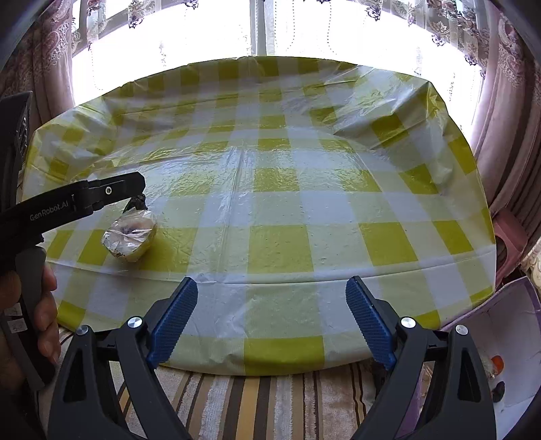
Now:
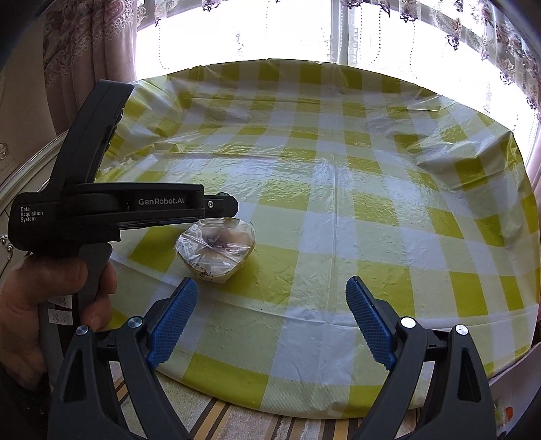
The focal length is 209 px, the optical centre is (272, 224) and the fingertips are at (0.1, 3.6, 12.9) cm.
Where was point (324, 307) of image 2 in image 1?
[216, 269]
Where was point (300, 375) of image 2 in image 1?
[198, 330]
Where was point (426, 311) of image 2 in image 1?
[328, 263]
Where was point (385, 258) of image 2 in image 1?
[280, 220]
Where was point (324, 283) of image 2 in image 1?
[217, 250]
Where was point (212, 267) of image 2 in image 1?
[124, 249]
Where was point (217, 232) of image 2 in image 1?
[129, 222]
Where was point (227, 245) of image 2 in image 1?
[136, 231]
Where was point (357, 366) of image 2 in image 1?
[250, 320]
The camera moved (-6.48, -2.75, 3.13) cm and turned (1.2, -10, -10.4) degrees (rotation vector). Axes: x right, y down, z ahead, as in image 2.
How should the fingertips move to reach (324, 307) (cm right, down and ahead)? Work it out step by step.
Same point in image 1: (216, 269)
Lens distortion: too large to triangulate
Depth by eye ≈ 15.0 cm
Right of the camera ≈ 4.1 cm
Down from the camera ≈ 6.4 cm
From the fingertips = (right, down, depth) - fingertips = (4.1, 6.4, 15.0) - (0.1, 3.6, 12.9) = (4.0, 2.8, 2.1) cm
Between the fingers? no
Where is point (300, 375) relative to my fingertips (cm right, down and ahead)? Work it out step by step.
Same point in image 1: (198, 330)
Lens distortion: too large to triangulate
Depth by eye ≈ 11.3 cm
Right of the camera ≈ 1.9 cm
Down from the camera ≈ 10.1 cm
From the fingertips = (right, down, depth) - fingertips = (1.9, 10.1, 11.3) - (0.1, 3.6, 12.9) = (1.8, 6.5, -1.6) cm
Between the fingers? no
